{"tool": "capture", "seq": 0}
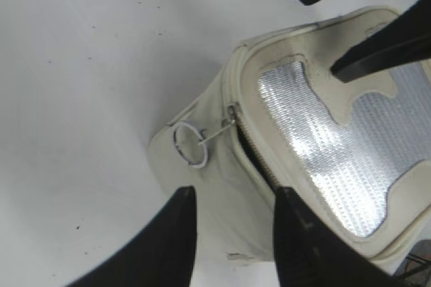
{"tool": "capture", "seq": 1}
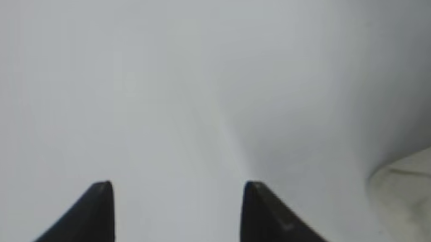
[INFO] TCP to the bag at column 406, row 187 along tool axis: 23.0 centimeters
